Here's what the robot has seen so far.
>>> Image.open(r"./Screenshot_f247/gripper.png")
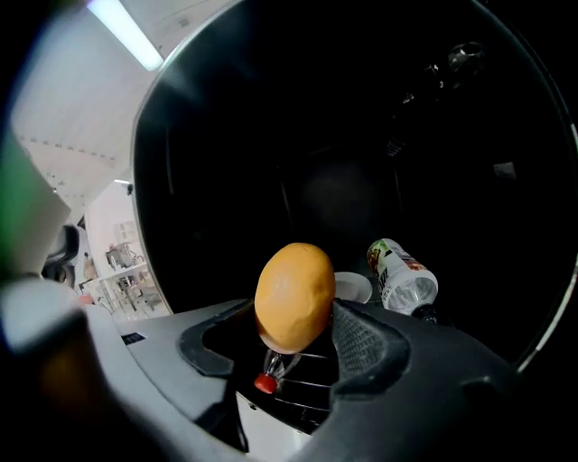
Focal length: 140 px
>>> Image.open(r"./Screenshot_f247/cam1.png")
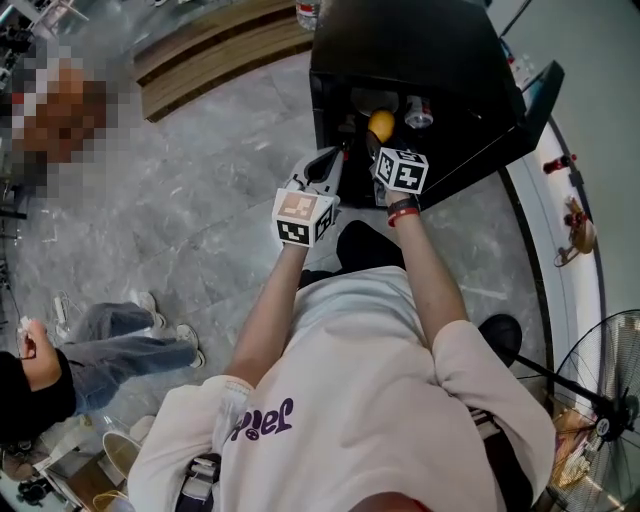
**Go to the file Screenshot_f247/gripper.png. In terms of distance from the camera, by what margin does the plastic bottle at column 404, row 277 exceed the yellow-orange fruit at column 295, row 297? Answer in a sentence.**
I'd say 65 mm.

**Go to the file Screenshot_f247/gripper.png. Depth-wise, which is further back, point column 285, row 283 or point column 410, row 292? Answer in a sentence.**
Point column 410, row 292 lies farther out.

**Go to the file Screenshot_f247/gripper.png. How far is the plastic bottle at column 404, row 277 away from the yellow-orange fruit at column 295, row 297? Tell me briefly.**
Around 159 mm, point to point.

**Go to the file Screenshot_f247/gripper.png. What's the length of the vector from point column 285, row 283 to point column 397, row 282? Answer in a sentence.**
It comes to 160 mm.

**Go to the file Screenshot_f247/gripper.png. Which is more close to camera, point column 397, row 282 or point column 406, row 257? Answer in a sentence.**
It looks like point column 397, row 282 is nearer.

